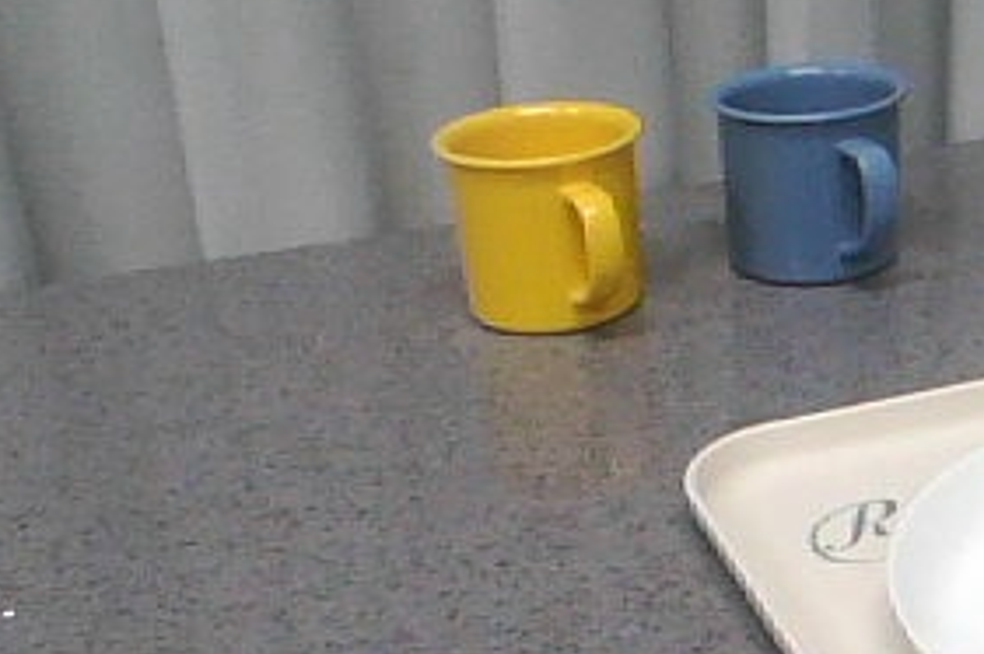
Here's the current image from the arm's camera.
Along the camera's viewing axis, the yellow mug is six hundred millimetres out.
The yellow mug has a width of sixty-five millimetres.
